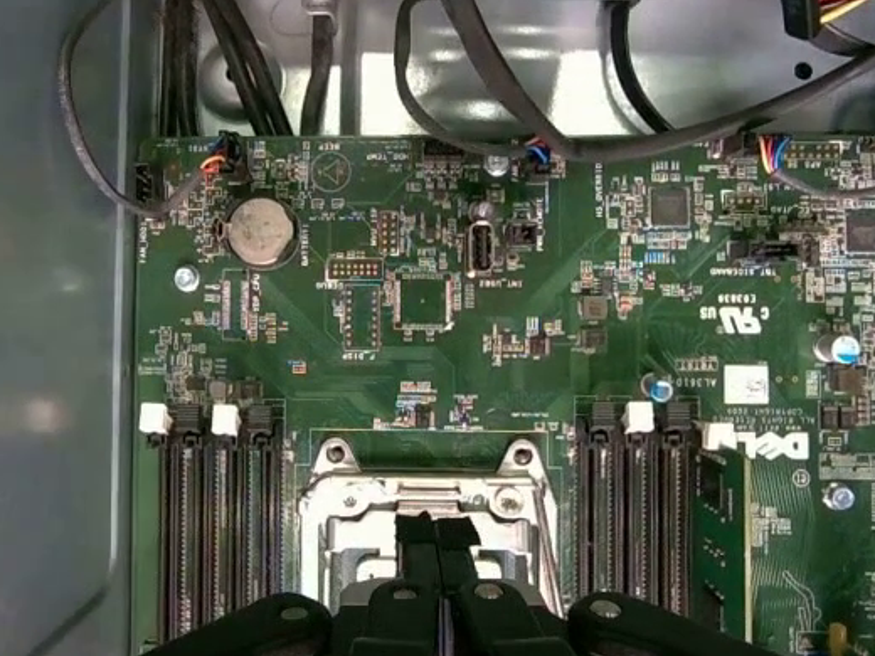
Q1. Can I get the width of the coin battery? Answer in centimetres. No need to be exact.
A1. 2 centimetres.

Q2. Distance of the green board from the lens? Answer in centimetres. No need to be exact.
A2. 20 centimetres.

